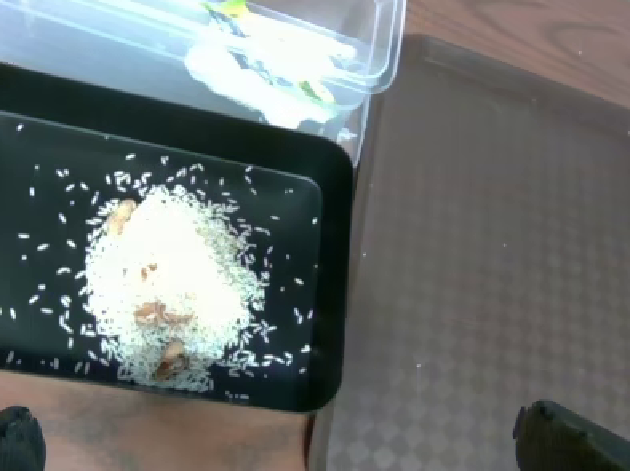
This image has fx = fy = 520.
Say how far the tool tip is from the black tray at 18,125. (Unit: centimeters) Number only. 33.8
